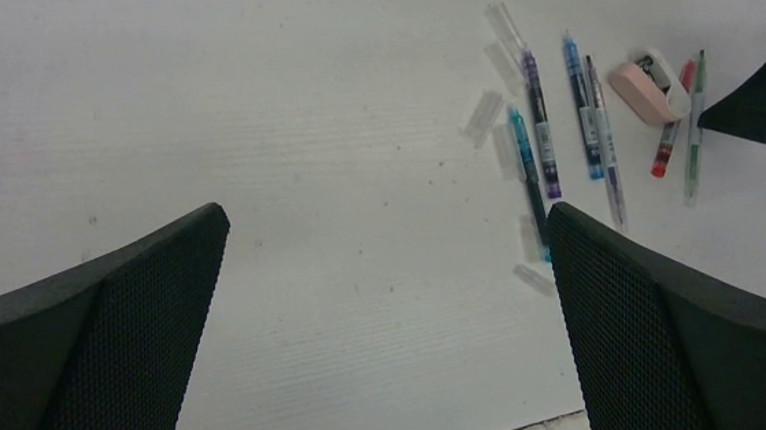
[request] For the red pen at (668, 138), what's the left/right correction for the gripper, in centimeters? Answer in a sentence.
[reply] The left-right offset of the red pen at (668, 138) with respect to the end effector is 22.8 cm to the right.
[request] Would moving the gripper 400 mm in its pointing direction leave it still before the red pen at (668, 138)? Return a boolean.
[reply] false
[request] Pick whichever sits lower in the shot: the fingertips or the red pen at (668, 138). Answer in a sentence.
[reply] In the shot, the fingertips appear lower than the red pen at (668, 138).
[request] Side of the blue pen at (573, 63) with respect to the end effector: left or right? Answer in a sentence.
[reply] In the photo, the blue pen at (573, 63) is found to the right of the gripper.
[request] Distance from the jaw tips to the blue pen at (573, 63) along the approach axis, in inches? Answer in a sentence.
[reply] To be level with the blue pen at (573, 63), the gripper must still advance 10.1 in.
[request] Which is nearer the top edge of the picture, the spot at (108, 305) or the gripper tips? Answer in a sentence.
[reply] The gripper tips are closer to the top edge than the spot at (108, 305).
